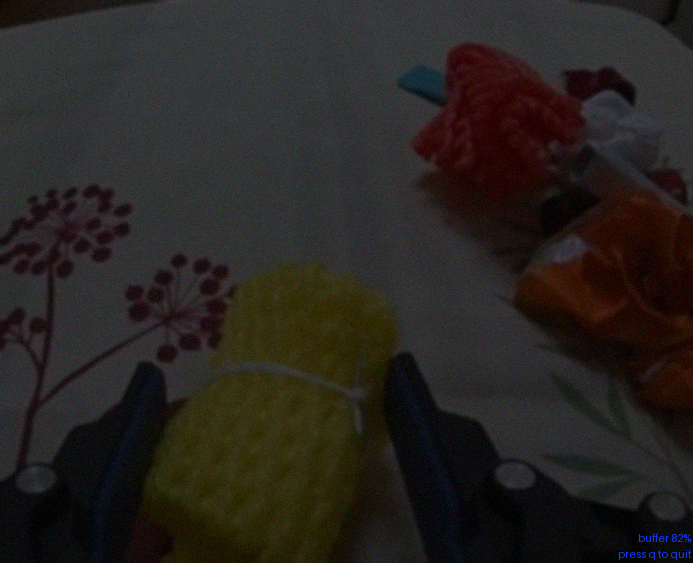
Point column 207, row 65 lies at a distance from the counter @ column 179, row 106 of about 4.5 centimetres.
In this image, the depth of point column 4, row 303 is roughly 16.4 centimetres.
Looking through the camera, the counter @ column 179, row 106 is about 25.0 centimetres away.
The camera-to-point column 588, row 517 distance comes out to 7.5 centimetres.
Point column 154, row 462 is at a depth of 9.7 centimetres.
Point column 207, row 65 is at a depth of 27.9 centimetres.
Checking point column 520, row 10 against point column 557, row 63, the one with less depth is point column 557, row 63.
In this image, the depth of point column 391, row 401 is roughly 11.3 centimetres.
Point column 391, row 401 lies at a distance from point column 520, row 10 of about 35.8 centimetres.
